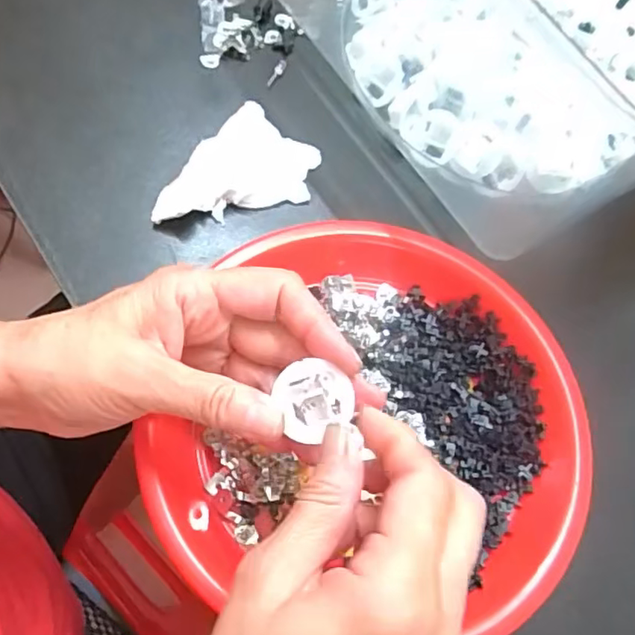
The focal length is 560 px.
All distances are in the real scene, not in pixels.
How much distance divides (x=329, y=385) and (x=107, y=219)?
194 millimetres

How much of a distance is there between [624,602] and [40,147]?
54.0 centimetres

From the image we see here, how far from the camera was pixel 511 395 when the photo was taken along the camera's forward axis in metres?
0.32

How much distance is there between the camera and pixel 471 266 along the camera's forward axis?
1.134 feet

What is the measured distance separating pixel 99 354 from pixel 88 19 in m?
0.30

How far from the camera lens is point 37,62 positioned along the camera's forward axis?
38.5 centimetres

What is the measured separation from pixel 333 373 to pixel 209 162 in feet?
0.60

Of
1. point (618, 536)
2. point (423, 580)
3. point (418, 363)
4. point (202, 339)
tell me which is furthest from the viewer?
point (618, 536)

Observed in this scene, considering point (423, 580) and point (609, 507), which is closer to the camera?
point (423, 580)

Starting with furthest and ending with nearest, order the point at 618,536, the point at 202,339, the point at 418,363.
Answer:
1. the point at 618,536
2. the point at 418,363
3. the point at 202,339

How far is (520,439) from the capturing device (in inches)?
12.09

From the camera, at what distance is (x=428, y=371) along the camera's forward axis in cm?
32.0

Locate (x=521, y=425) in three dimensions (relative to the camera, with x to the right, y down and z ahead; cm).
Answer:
(11.2, 6.1, 31.2)

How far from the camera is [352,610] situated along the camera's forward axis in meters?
0.15

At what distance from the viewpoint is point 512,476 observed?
29.9cm

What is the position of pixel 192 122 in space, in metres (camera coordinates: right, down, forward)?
(-0.082, -0.123, 0.386)

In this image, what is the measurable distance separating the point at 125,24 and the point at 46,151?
11.8cm

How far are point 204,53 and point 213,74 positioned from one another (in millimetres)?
17

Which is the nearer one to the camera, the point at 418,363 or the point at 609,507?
the point at 418,363

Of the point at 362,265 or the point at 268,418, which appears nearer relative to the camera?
the point at 268,418

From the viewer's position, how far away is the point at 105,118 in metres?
0.38

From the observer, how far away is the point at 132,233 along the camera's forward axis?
34.2cm

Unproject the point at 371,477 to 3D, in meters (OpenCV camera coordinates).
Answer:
(0.021, 0.063, 0.213)
